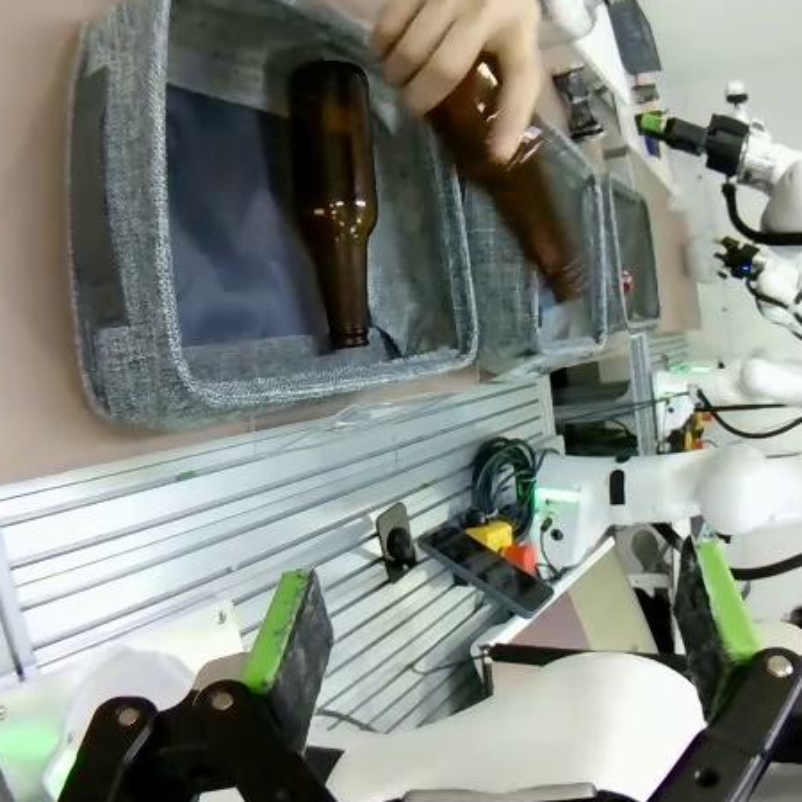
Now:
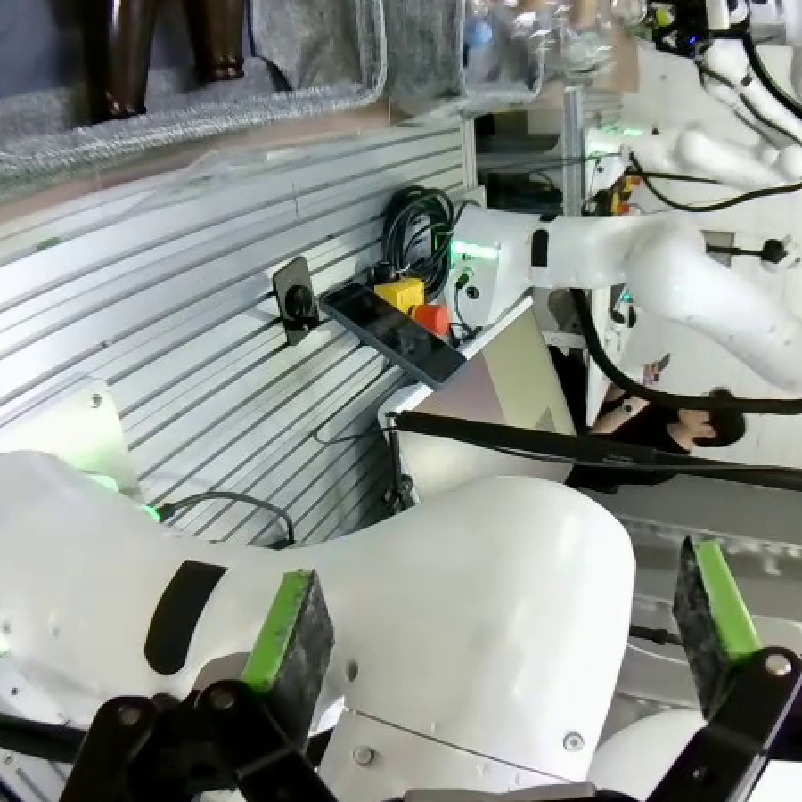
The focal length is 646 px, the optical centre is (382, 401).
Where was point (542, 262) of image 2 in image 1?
[620, 500]
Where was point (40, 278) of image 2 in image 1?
[178, 505]
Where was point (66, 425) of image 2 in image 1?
[194, 635]
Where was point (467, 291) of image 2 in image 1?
[552, 533]
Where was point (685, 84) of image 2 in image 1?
[744, 313]
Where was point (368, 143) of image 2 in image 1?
[458, 400]
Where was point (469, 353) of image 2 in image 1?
[556, 591]
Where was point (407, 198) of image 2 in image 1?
[492, 449]
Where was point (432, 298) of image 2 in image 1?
[519, 540]
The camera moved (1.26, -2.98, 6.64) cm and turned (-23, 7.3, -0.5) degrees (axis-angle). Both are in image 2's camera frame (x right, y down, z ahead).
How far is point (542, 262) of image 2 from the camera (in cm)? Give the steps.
Same point in image 1: (620, 500)
Lens distortion: too large to triangulate
Estimated depth ≈ 92.2 cm
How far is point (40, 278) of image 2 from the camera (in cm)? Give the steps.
Same point in image 1: (178, 505)
Lens distortion: too large to triangulate
Estimated depth ≈ 40.5 cm
